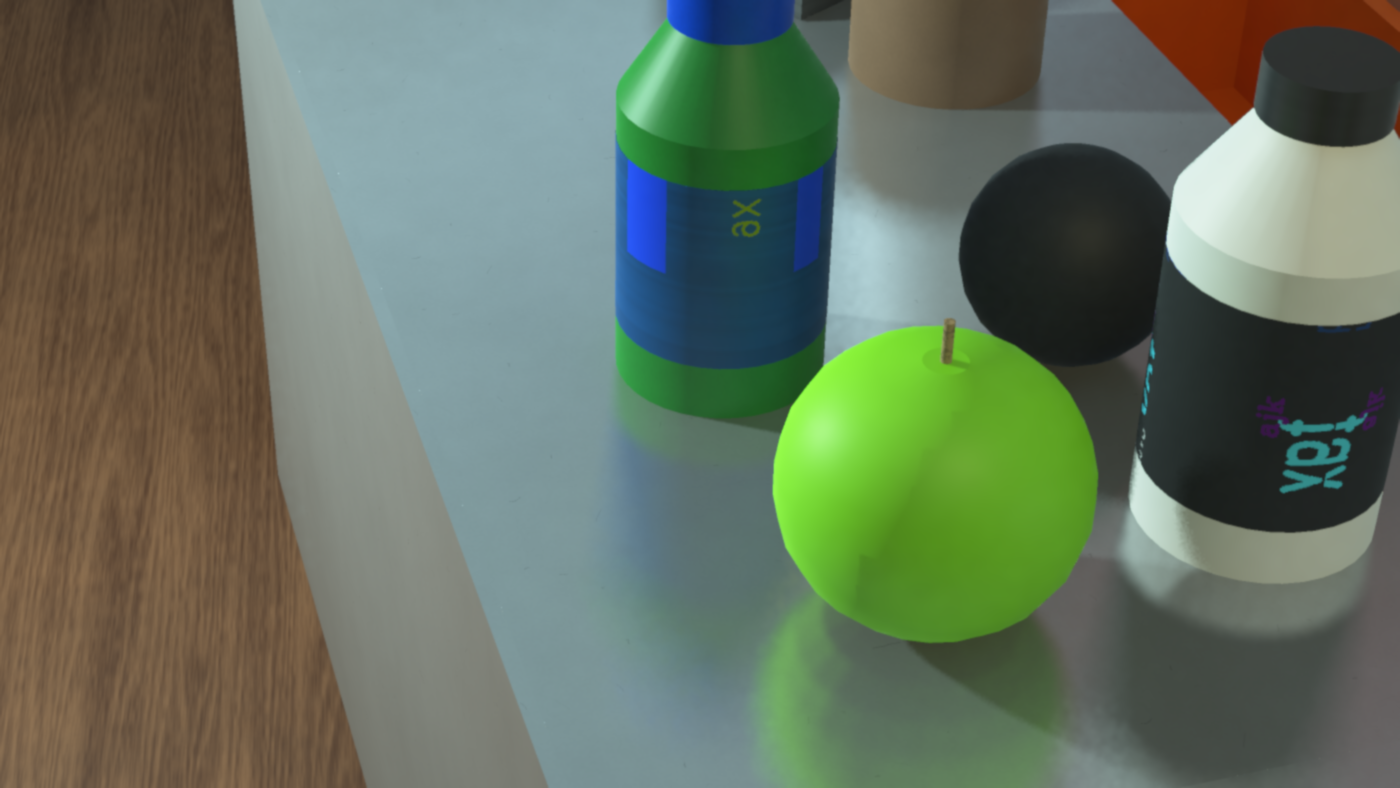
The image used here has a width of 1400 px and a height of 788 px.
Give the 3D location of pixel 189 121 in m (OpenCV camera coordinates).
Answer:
(-0.253, -0.135, 1.248)

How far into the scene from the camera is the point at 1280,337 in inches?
21.32

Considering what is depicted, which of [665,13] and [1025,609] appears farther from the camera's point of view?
[665,13]

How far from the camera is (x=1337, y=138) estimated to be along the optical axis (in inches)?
20.79

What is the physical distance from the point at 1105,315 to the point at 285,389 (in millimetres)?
402

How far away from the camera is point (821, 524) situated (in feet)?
1.743

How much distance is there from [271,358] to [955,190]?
34.2 centimetres

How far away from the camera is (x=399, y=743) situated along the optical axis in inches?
29.88

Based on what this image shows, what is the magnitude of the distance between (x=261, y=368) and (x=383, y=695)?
0.325 meters

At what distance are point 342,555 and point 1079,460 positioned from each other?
35.8 cm

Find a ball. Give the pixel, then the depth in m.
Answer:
(1066,253), 0.613 m

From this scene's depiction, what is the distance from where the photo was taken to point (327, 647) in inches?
36.55

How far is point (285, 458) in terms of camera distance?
97.3 centimetres

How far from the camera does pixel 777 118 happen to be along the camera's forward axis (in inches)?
23.06

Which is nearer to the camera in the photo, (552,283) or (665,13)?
(552,283)

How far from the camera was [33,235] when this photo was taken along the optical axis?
1.158 m

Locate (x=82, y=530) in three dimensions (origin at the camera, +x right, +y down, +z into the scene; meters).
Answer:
(-0.241, 0.053, 0.982)

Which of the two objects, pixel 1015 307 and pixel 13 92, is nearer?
pixel 1015 307
